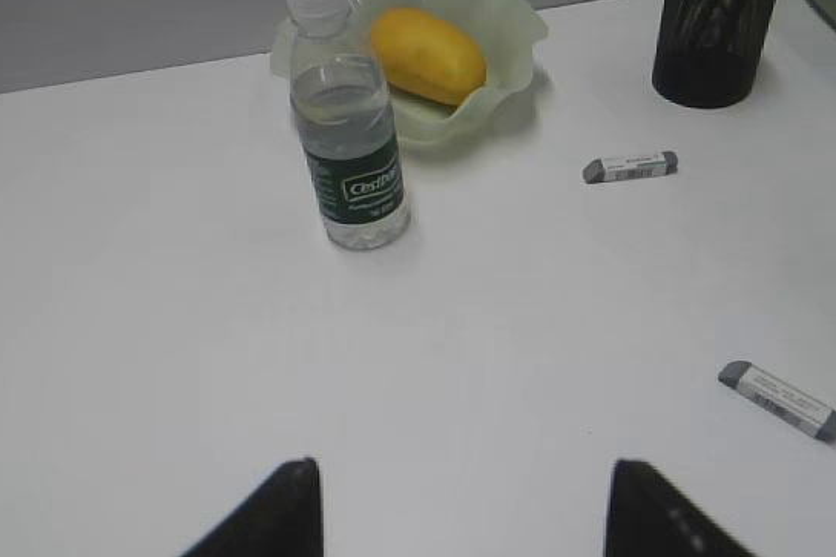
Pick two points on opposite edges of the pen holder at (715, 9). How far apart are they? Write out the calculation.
True size ≈ 7.5 cm
Edges: (660, 26), (763, 43)
Size in the image = √((763 - 660)² + (43 - 26)²) = 104 px
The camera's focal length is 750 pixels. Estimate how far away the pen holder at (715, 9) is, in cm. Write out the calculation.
Distance = focal length × true size / size in the image = 750 × 7.5 / 104 = 54.1 cm
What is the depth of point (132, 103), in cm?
64.1
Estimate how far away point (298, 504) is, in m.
0.10
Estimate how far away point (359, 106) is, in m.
0.43
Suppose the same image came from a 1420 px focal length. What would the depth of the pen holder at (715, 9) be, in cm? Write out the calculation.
Distance = focal length × true size / size in the image = 1420 × 7.5 / 104 = 102.4 cm
